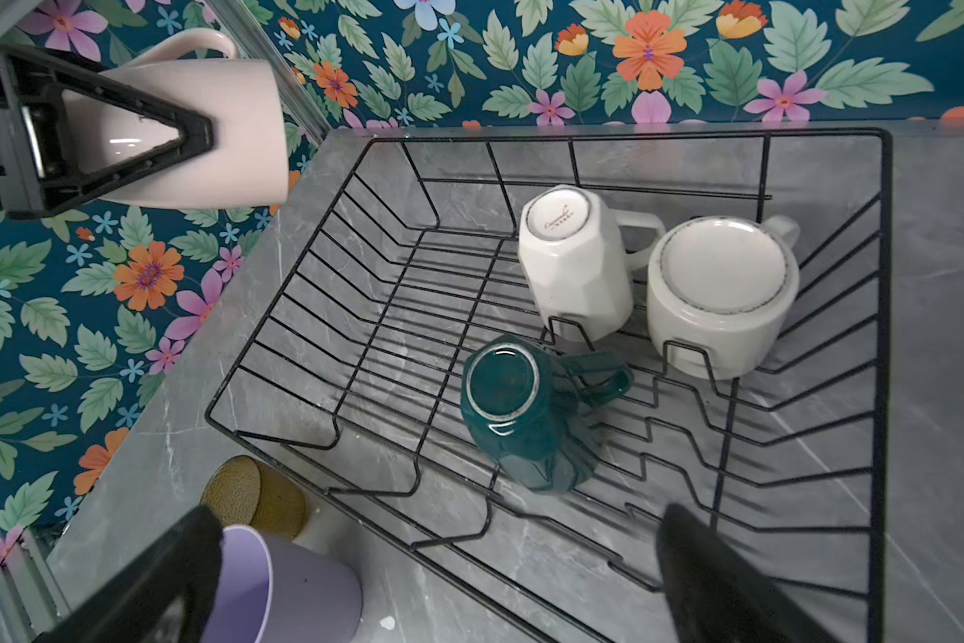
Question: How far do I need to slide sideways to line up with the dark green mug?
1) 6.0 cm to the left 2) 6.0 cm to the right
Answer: 2) 6.0 cm to the right

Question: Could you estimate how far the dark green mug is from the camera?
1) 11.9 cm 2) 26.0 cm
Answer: 2) 26.0 cm

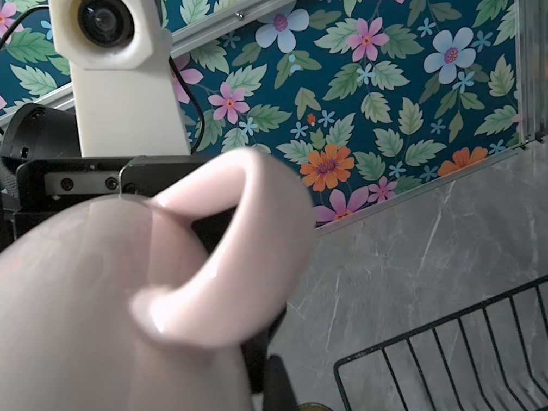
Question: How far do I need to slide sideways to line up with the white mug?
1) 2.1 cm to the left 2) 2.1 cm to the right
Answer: 1) 2.1 cm to the left

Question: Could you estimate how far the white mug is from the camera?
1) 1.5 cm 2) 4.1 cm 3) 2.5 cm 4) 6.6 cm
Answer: 4) 6.6 cm

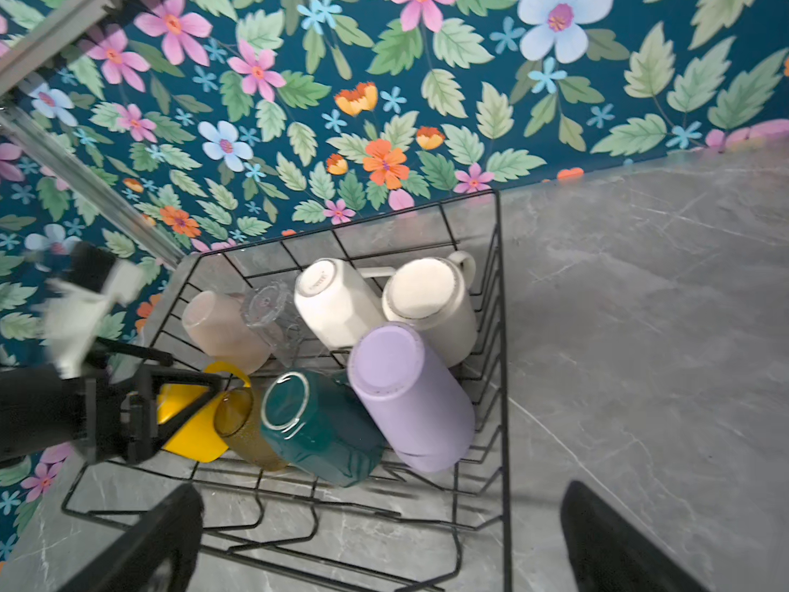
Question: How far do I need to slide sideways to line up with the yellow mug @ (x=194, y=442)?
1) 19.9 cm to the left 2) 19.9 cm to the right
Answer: 1) 19.9 cm to the left

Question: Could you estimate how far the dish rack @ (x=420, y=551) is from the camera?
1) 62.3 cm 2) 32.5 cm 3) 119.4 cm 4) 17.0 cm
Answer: 2) 32.5 cm

